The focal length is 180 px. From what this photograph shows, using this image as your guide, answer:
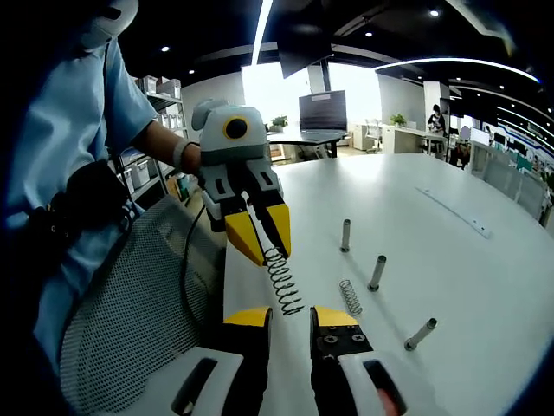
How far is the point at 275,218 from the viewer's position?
0.157m

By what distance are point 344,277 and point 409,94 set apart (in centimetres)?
589.6

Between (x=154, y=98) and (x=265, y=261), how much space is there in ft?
8.814

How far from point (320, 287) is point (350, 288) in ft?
0.138

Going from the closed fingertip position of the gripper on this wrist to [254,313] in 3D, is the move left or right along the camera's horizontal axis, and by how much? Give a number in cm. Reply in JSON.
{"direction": "left", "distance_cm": 2.2}

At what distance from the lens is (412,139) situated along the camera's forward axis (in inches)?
113.22

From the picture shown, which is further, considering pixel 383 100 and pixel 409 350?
pixel 383 100

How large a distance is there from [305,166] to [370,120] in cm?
427.2

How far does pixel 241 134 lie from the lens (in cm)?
17.4

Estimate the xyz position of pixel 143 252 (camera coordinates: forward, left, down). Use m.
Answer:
(0.198, 0.197, 0.043)

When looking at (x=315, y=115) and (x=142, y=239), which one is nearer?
(x=142, y=239)

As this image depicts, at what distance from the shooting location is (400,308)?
7.45 inches

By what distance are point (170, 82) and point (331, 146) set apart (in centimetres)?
276.8

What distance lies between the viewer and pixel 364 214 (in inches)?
15.36

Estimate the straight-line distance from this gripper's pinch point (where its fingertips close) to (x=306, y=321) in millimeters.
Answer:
102

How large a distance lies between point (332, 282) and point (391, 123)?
4581 mm

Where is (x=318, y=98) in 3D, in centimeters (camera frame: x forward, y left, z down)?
(84.9, -19.0, -68.7)

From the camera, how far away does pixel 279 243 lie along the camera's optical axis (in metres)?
0.154

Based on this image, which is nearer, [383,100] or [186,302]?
[186,302]

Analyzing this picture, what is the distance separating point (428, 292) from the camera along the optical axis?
0.194 meters

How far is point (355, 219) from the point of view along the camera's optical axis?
378 mm

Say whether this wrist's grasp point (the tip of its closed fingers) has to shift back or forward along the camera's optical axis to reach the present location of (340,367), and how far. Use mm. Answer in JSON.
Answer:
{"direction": "back", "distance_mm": 78}

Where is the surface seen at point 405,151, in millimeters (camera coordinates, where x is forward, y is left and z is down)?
(3003, -2489, -1448)

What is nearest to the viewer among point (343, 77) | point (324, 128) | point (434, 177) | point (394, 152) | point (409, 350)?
point (409, 350)

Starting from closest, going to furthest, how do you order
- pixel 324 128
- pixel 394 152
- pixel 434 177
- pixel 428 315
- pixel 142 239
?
pixel 428 315 → pixel 142 239 → pixel 434 177 → pixel 324 128 → pixel 394 152

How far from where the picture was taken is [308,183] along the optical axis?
0.584 meters

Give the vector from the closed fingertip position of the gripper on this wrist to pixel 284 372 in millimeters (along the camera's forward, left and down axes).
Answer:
(23, 5, 99)
